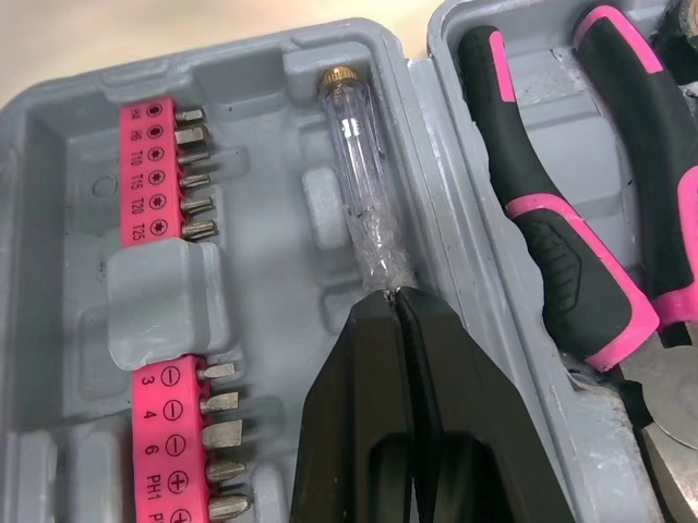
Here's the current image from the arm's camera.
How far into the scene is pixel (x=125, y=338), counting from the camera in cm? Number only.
10.2

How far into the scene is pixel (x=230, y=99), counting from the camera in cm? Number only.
13.1

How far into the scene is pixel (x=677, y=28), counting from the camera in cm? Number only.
12.2

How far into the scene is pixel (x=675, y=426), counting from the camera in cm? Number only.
8.9

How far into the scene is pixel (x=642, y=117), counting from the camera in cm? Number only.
11.2

